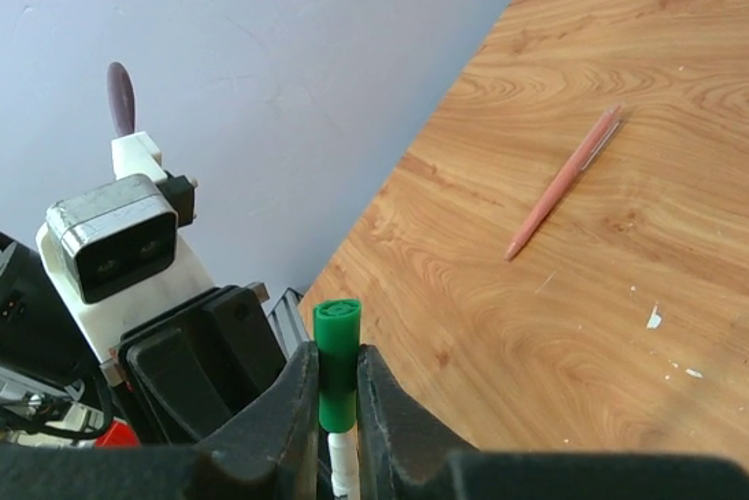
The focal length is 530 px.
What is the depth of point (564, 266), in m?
0.38
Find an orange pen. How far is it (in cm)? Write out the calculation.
Pixel: (596, 140)
Opposite edges: (505, 256), (621, 106)
Span in the image = sqrt((621 - 505)^2 + (256 - 106)^2) = 190 px
Actual span: about 14.4 cm
Distance from the camera = focal length * actual span / span in the image = 530 * 14.4 / 190 = 40.2 cm
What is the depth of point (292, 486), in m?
0.07
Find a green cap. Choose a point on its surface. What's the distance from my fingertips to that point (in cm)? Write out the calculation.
Where the fingertips would meet: at (320, 354), depth: about 14.9 cm
Green cap: at (337, 318), depth: about 13.1 cm
Forward = object depth - fingertip depth = 13.1 - 14.9 = -1.8 cm
Right of the fingertips: about 0.5 cm
Down from the fingertips: about -1.1 cm
Straight-line distance = sqrt(forward^2 + right^2 + down^2) = sqrt((-1.8)^2 + 0.5^2 + (-1.1)^2) = 2.2 cm
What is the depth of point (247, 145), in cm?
73.4
